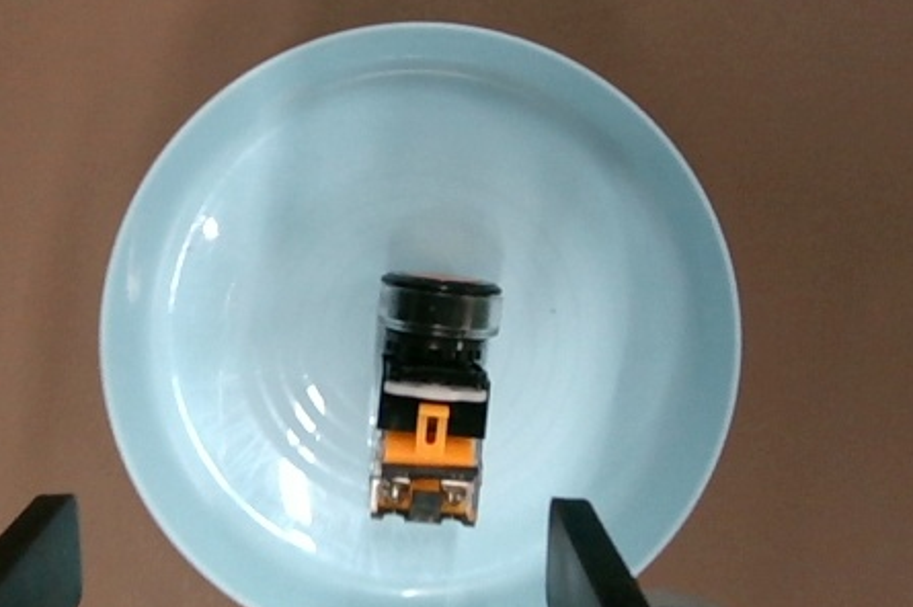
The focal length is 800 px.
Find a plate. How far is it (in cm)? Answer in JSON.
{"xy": [236, 337], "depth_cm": 24.5}
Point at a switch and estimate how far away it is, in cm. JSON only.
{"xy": [438, 398], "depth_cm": 21.4}
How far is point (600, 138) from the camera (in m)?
0.236
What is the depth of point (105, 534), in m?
0.254
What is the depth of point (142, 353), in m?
0.239
